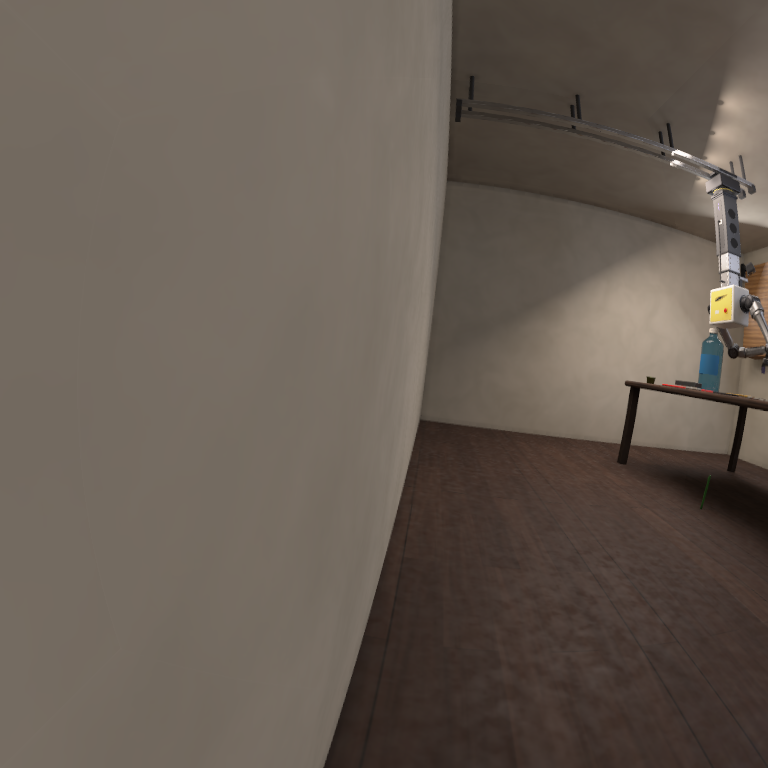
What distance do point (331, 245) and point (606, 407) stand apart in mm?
4482

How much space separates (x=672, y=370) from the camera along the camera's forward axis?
375.4cm

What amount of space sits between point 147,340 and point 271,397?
0.09 m

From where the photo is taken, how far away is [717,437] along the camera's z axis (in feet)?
12.14

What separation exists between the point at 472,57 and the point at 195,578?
2887 millimetres

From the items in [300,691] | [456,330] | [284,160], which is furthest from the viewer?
[456,330]

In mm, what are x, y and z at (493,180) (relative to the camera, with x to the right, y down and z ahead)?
(1190, -2212, 3740)

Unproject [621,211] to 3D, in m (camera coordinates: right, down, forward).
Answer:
(2.773, -2.014, 3.670)

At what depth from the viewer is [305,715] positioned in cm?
28.1

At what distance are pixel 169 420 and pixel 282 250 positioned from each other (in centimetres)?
8.9

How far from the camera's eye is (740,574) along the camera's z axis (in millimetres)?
991

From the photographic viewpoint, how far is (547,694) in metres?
0.61

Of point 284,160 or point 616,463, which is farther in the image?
point 616,463

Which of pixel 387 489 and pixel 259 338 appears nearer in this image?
pixel 259 338

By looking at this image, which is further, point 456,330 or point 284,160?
point 456,330

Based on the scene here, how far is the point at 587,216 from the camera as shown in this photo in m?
3.77

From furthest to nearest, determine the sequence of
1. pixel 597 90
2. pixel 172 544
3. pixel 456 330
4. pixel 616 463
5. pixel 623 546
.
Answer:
pixel 456 330 → pixel 616 463 → pixel 597 90 → pixel 623 546 → pixel 172 544

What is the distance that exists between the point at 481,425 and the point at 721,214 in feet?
10.24

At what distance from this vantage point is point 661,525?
157.3 centimetres

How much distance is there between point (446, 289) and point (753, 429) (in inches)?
166.56

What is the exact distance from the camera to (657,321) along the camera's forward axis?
147.40 inches

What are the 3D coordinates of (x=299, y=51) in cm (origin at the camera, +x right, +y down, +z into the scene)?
(-3.5, -13.9, 11.9)

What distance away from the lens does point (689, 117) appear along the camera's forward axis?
1722mm
